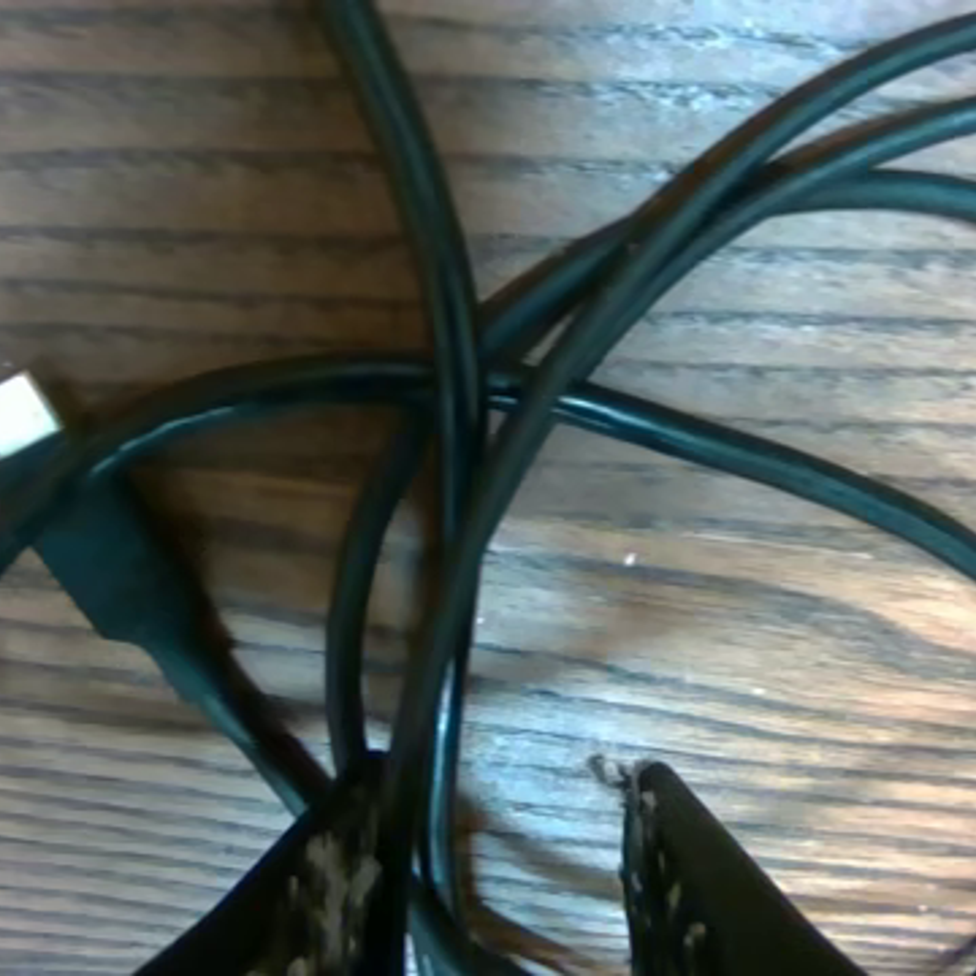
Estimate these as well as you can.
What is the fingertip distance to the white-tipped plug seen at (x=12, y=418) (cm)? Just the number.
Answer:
7
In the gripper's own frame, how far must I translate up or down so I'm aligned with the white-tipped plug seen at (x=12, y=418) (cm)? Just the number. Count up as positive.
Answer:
4
